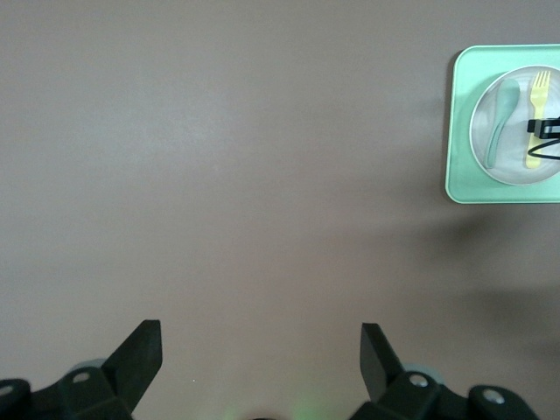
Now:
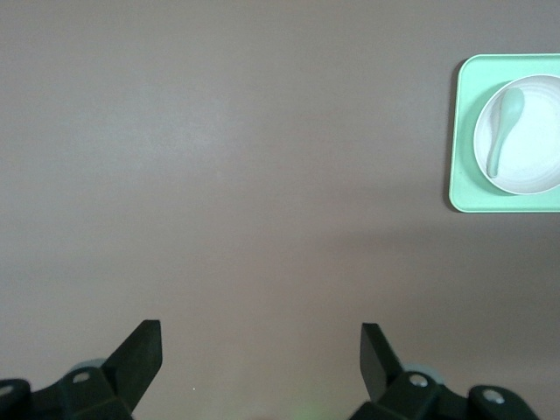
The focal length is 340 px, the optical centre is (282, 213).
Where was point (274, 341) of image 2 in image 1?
[273, 334]
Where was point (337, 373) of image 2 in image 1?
[336, 365]
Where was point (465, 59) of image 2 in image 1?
[460, 51]
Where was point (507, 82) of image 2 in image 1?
[502, 73]
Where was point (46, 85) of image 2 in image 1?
[43, 79]
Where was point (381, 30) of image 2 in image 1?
[376, 22]
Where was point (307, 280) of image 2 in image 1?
[305, 272]
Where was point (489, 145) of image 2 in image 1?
[485, 136]
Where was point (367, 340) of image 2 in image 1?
on the gripper
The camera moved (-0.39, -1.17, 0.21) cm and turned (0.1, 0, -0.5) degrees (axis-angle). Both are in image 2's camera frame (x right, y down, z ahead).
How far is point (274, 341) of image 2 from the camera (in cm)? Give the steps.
In image 1: (273, 334)
Lens distortion: small
With the camera's turn undone = (273, 334) rotated by (-0.1, 0, 0.5) degrees = (272, 335)
Shift in y = 335 - 341 = -6 px, too small to triangulate
Estimated depth ≈ 65.8 cm
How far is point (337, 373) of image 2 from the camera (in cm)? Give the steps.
In image 1: (336, 365)
Lens distortion: small
With the camera's turn undone = (336, 365) rotated by (-0.1, 0, 0.5) degrees = (335, 366)
Shift in y = 366 - 373 = -7 px, too small to triangulate
Estimated depth ≈ 66.6 cm
